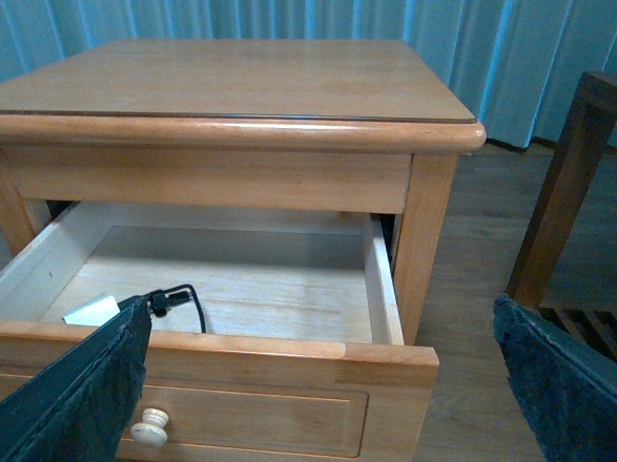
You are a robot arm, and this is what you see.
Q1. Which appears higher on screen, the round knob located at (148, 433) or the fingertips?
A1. The fingertips.

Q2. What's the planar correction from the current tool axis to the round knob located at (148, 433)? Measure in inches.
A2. Left: 3.8 inches / down: 7.8 inches.

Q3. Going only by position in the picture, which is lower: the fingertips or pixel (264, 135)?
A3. The fingertips.

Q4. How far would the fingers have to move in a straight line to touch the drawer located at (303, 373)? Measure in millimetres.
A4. 176 millimetres.

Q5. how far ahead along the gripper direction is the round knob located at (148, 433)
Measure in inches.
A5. 3.6 inches.

